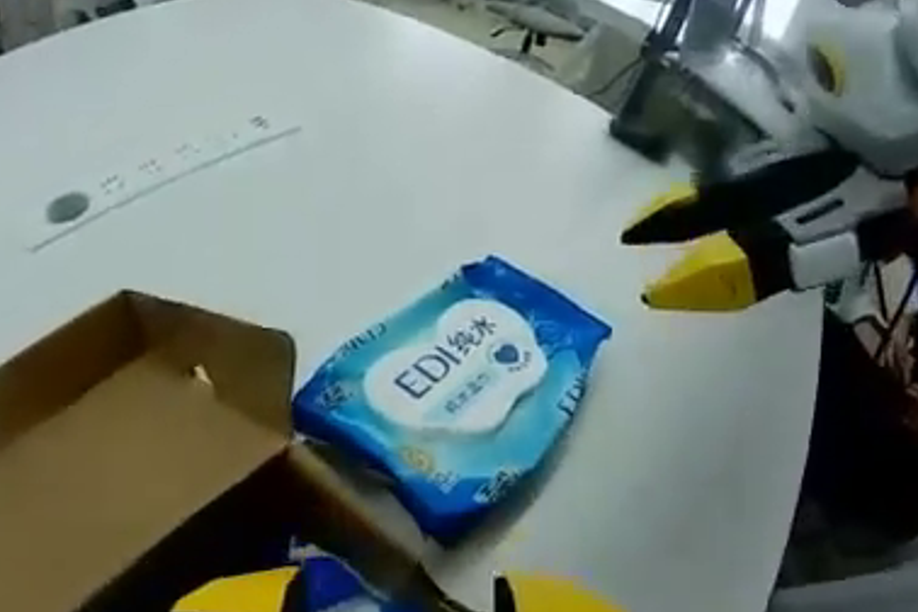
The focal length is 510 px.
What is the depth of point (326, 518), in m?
0.18
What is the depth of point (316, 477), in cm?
17.2
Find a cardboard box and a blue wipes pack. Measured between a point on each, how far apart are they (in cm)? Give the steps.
Cardboard box: pixel (122, 469), depth ≈ 18.3 cm
Blue wipes pack: pixel (462, 387), depth ≈ 26.3 cm
Difference in the image plane ≈ 14.9 cm
Depth difference = 26.3 - 18.3 = 8.0 cm
Distance = sqrt(difference in the image plane^2 + depth difference^2) = sqrt(14.9^2 + 8.0^2) = 16.9 cm
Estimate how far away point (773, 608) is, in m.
0.25
